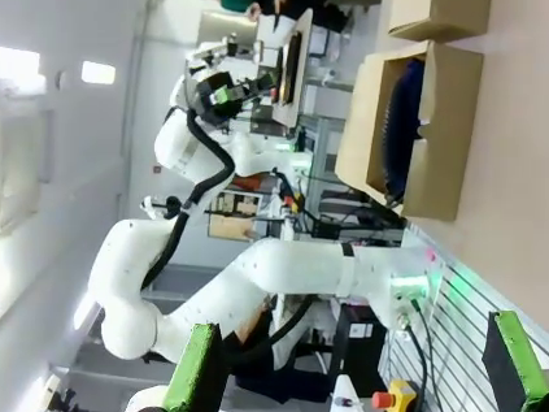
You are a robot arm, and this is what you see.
[request] what is distance of point 140,91 to the camera
[reply] 18.5 feet
[request] Depth estimate for point 95,95, please.
[reply] 14.0 feet
[request] Estimate how far from the lens point 365,215 is.
[reply] 10.3 feet
